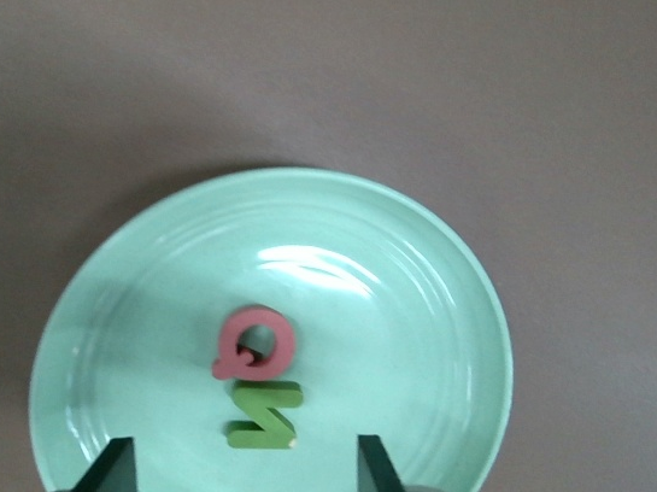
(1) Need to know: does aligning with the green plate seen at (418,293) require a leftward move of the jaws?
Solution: nope
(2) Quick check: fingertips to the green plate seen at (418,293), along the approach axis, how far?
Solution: about 4.2 centimetres
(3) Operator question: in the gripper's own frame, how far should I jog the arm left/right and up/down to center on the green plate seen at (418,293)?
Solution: 7.2 centimetres right; 5.0 centimetres up
